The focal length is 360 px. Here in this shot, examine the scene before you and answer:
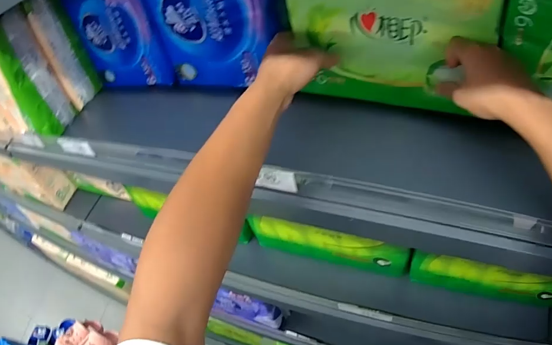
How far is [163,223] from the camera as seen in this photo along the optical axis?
258mm

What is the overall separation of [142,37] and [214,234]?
1.527 ft

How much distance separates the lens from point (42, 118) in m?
0.60

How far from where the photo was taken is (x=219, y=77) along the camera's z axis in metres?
0.59

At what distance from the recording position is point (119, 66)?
0.67 m

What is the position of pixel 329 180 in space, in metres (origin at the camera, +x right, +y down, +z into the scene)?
(0.059, 0.009, 0.396)

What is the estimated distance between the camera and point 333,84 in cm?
48.6

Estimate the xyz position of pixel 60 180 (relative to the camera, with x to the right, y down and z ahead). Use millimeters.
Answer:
(-693, 2, 1008)

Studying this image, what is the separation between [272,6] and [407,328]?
58.4 cm

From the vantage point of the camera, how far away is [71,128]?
2.175 feet

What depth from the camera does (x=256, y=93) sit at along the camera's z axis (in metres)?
0.33

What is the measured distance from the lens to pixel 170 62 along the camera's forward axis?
1.982 feet

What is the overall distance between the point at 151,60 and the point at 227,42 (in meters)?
0.18

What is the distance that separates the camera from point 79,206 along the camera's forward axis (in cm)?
105.3

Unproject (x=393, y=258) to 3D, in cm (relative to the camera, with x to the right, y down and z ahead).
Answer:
(21.6, 15.8, 62.8)
